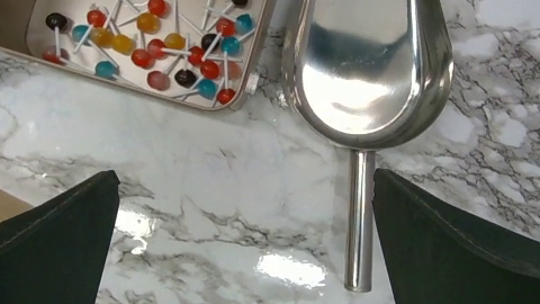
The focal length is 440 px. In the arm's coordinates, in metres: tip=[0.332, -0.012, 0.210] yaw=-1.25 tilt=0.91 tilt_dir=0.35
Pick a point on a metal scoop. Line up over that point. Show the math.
Metal scoop: pixel (367, 66)
Where the gripper would land: (262, 156)
Offset right in the picture ≈ 0.078 m
Offset up in the picture ≈ 0.066 m
Picture right, in the arm's axes = (cos(yaw), sin(yaw)) = (cos(-1.25), sin(-1.25)) = (0.315, -0.949)
Picture up, in the arm's axes = (-sin(yaw), cos(yaw)) = (0.949, 0.315)
Move = offset right × picture right + offset up × picture up = 0.078 × (0.315, -0.949) + 0.066 × (0.949, 0.315) = (0.087, -0.053) m
Target = tip + move = (0.332, -0.012) + (0.087, -0.053) = (0.419, -0.065) m
Length of the move = √(0.087² + (-0.053)²) = 0.102 m
Lined up before moving (within 0.02 m)? 0.102 ≥ 0.02, so no
